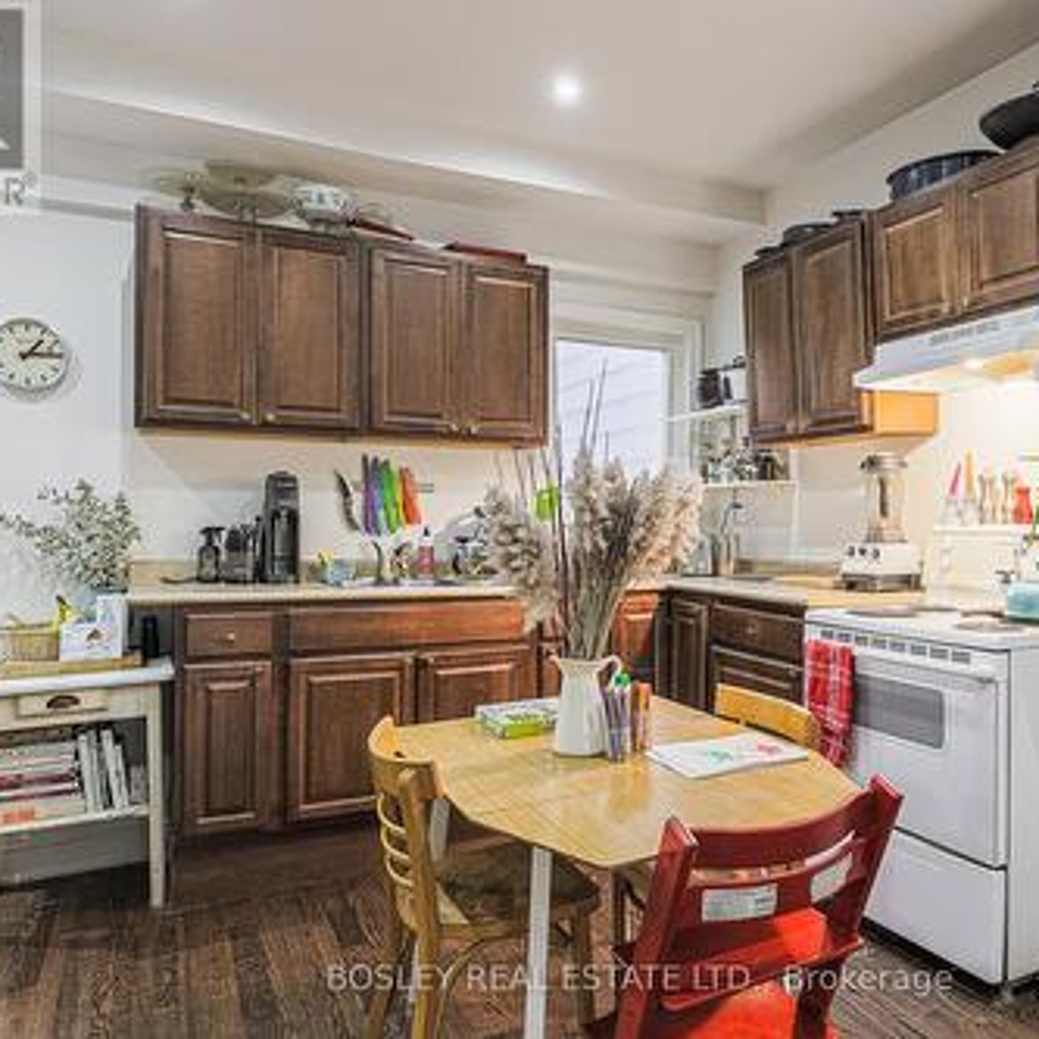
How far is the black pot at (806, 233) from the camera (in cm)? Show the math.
Endpoints: (780, 239), (834, 222)
Physical size ~ 23.5 cm
Size in pixels = sqrt((834 - 780)**2 + (239 - 222)**2) = 57 px
Focal length ~ 890 px
Depth = focal length * physical size / size in pixels = 890 * 23.5 / 57 = 366.9 cm
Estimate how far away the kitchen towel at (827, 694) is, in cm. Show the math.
Endpoints: (833, 641), (830, 760)
Physical size ~ 37.7 cm
Size in pixels = sqrt((833 - 830)**2 + (760 - 641)**2) = 119 px
Depth = focal length * physical size / size in pixels = 890 * 37.7 / 119 = 282.0 cm
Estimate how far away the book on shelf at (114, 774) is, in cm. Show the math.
Endpoints: (107, 727), (123, 809)
Physical size ~ 27.8 cm
Size in pixels = sqrt((123 - 107)**2 + (809 - 727)**2) = 84 px
Depth = focal length * physical size / size in pixels = 890 * 27.8 / 84 = 294.5 cm
